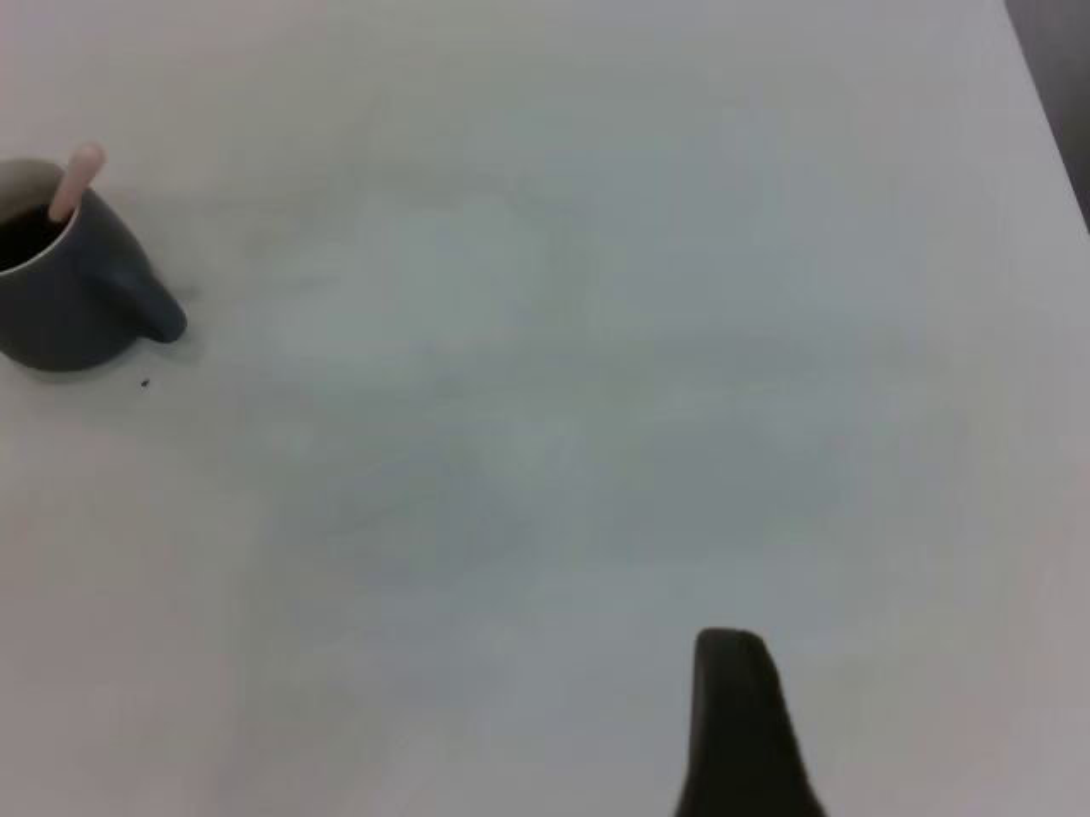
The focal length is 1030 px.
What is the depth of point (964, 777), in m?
0.442
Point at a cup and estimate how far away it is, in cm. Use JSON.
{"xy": [68, 307], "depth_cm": 51.8}
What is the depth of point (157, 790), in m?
0.458
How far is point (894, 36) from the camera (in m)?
0.656
